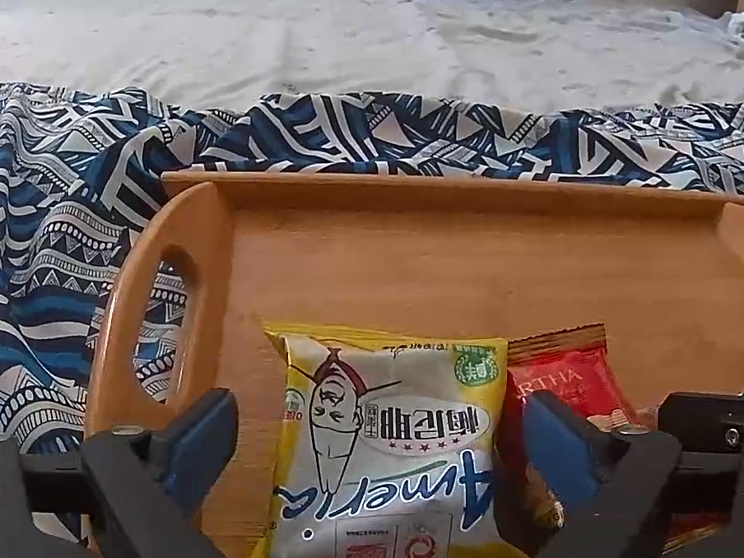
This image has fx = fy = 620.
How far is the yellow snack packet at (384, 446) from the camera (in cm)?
15.8
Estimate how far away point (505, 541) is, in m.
0.140
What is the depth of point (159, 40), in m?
0.663
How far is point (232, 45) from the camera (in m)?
0.651
